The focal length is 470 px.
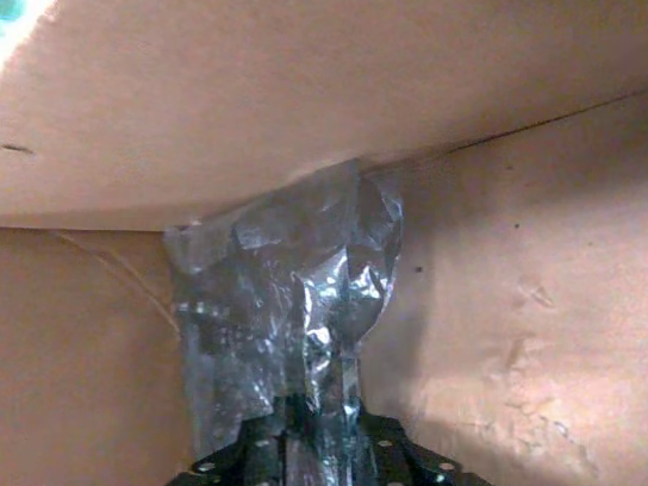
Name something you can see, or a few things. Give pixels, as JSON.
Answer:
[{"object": "shiny translucent bag", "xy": [281, 304]}]

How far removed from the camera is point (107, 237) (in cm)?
26.7

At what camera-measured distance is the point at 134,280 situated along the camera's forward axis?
278 mm

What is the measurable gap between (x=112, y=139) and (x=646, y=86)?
17.1cm

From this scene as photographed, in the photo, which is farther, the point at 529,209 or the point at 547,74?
the point at 529,209

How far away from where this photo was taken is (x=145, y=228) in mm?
275

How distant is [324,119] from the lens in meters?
0.15

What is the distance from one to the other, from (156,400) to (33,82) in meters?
0.22

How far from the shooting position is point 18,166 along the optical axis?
15.2cm

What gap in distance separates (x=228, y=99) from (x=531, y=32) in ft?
0.25

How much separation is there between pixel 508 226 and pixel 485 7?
0.10 m

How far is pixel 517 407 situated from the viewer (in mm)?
181

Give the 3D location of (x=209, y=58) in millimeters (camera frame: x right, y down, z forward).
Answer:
(-26, -42, 105)

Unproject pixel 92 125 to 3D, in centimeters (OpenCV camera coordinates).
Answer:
(-6.7, -3.4, 13.0)

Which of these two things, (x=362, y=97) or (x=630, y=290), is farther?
(x=630, y=290)

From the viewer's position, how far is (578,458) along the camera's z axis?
0.17 metres

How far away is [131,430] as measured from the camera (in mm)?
262

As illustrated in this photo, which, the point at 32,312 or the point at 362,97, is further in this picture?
the point at 32,312
